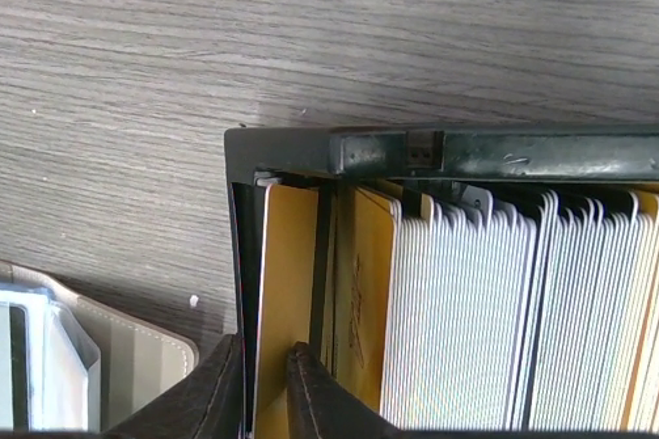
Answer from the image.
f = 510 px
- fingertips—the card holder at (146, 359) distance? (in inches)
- 3 inches
